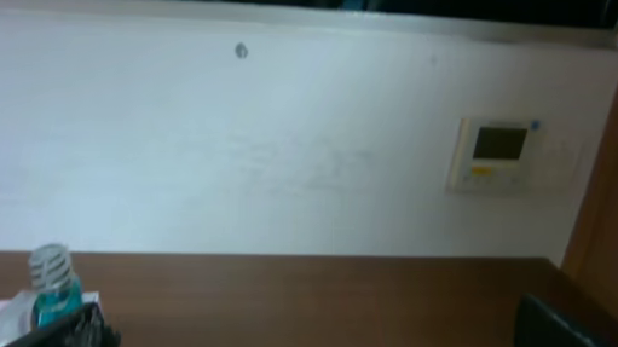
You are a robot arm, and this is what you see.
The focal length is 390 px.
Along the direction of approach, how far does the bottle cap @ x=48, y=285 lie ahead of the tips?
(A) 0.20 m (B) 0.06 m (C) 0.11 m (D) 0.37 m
A
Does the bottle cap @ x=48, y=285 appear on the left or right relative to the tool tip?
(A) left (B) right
A
